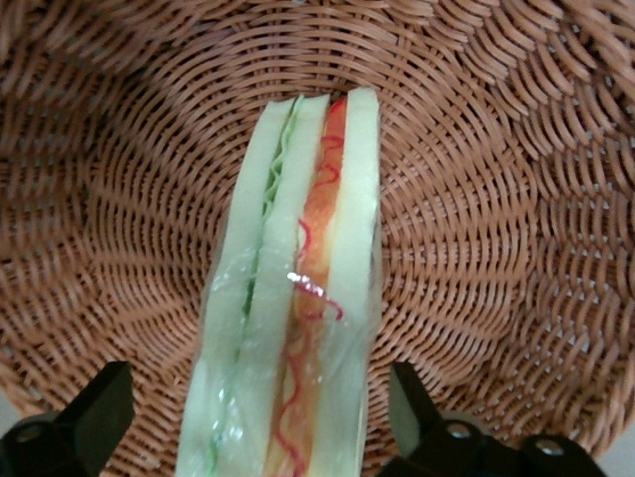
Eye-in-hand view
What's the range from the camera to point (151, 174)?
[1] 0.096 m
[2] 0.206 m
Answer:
2
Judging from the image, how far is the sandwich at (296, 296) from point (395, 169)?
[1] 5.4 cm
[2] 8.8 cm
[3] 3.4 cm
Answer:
2
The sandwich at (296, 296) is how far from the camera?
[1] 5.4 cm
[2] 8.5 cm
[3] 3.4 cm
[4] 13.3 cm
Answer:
4
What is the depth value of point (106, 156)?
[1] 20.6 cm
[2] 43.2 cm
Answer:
1
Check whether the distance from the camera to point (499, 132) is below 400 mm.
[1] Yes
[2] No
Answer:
1
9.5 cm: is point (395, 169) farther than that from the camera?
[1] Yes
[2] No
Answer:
1
